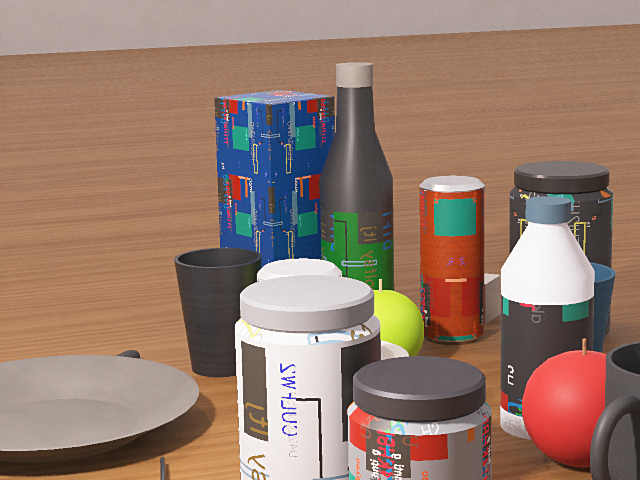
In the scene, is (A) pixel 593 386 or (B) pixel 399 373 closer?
(B) pixel 399 373

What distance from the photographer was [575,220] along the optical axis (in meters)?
1.156

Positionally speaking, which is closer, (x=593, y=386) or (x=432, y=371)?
(x=432, y=371)

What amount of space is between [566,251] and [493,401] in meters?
0.152

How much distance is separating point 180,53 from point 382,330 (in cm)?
286.1

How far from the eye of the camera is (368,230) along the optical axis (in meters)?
1.168

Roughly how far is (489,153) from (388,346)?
115.2 centimetres

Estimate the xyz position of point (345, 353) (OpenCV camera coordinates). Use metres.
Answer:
(0.014, 0.063, 0.798)

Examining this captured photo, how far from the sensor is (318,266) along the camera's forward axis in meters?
0.907

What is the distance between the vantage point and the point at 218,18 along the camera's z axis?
410.0cm

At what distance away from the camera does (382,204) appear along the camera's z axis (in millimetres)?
1170

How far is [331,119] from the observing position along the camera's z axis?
120.9 cm

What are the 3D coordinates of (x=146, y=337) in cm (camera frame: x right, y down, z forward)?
(-14.8, 8.3, 123.8)

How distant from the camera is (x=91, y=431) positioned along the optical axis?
1.001 m

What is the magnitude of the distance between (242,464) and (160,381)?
23.9 cm

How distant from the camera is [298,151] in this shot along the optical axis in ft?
3.905

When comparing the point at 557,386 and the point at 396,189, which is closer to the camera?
the point at 557,386
